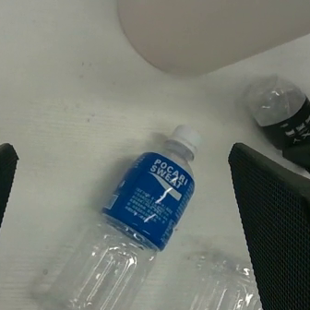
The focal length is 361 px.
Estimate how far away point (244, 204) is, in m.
0.127
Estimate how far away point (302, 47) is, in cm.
49.4
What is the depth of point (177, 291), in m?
0.358
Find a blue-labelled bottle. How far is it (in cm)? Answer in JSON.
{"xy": [150, 197], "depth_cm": 30.5}
